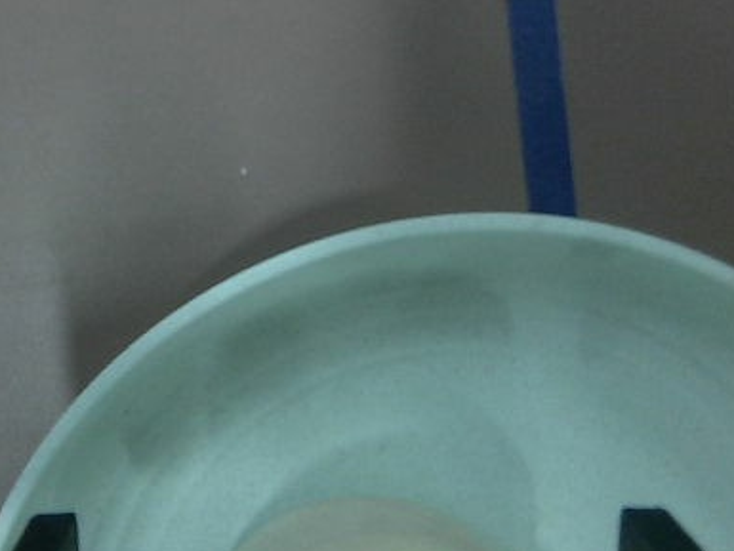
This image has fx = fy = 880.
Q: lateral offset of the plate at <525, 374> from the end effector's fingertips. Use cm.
4.0 cm right.
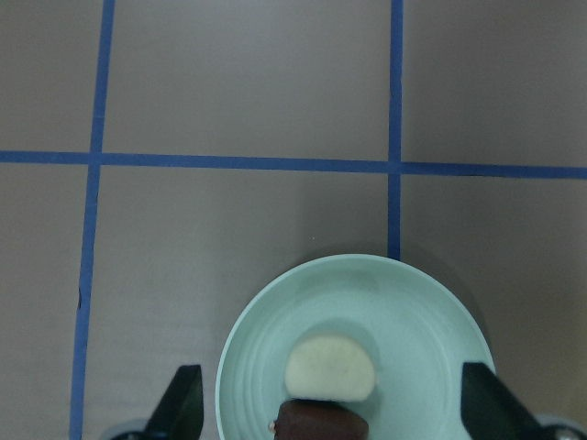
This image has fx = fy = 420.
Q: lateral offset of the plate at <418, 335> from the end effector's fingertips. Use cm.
8.1 cm right.
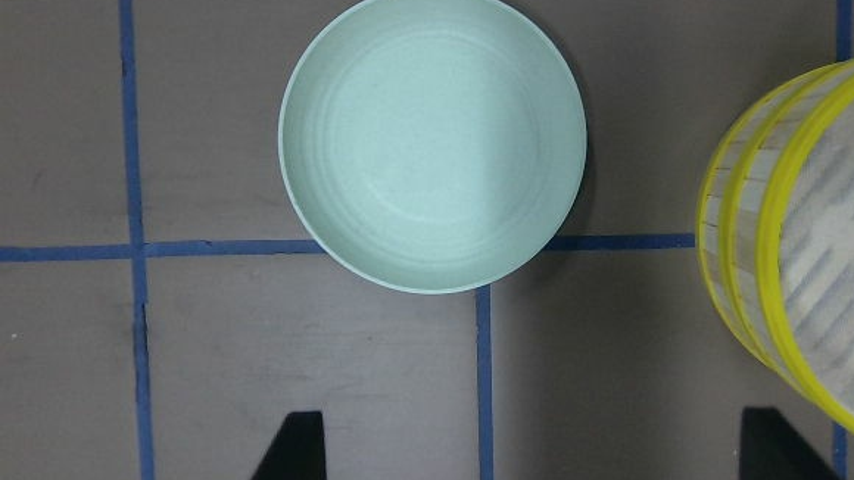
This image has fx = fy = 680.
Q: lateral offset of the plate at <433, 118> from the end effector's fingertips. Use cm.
4.1 cm left.
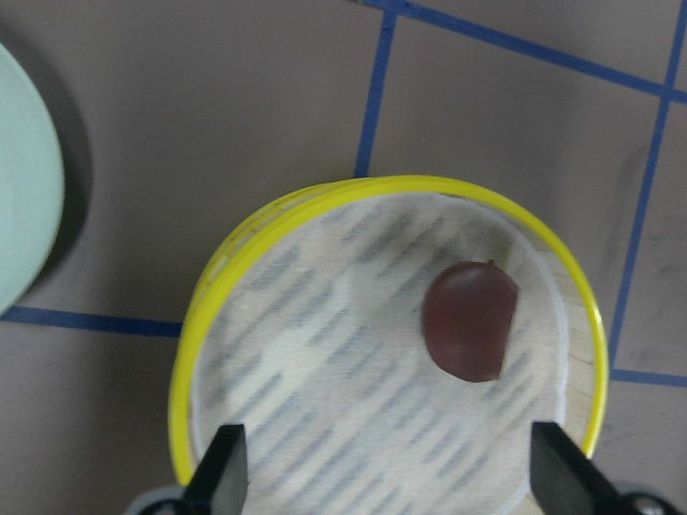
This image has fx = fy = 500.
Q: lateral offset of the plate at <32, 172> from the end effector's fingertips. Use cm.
19.4 cm left.
